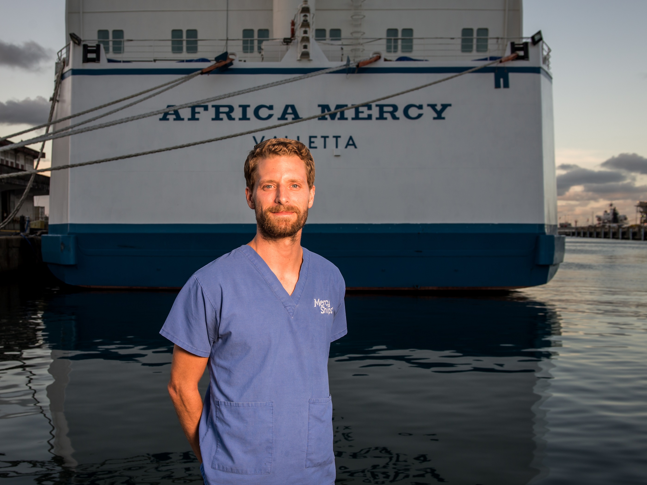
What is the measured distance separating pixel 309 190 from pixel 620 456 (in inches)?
132

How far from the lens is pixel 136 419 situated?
15.4 feet

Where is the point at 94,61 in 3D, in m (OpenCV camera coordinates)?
(-4.58, -3.63, 11.97)

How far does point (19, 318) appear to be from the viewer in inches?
401

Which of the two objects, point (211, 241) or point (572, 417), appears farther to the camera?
point (211, 241)

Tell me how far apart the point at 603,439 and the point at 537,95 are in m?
9.07

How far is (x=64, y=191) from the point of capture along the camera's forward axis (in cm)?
1215

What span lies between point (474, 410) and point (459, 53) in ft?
35.1

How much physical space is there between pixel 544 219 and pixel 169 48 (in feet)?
29.9

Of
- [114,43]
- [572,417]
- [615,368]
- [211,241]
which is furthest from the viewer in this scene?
[114,43]

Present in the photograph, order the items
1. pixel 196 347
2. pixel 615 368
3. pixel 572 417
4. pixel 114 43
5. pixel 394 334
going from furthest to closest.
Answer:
pixel 114 43, pixel 394 334, pixel 615 368, pixel 572 417, pixel 196 347

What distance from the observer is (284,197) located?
196 centimetres

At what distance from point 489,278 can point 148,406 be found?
28.3ft

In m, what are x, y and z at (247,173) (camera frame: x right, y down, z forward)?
(-0.26, -0.24, 2.08)

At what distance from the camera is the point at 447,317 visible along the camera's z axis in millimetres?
10276

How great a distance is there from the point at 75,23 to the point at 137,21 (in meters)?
1.58

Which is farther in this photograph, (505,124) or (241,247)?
(505,124)

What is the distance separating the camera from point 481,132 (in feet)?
39.6

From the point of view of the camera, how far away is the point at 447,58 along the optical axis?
553 inches

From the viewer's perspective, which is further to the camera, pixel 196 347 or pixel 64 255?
pixel 64 255

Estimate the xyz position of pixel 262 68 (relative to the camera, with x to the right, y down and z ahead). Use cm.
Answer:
(-120, -340, 1183)

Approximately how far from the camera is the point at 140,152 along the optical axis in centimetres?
1142

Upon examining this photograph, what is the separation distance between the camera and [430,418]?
16.1 feet
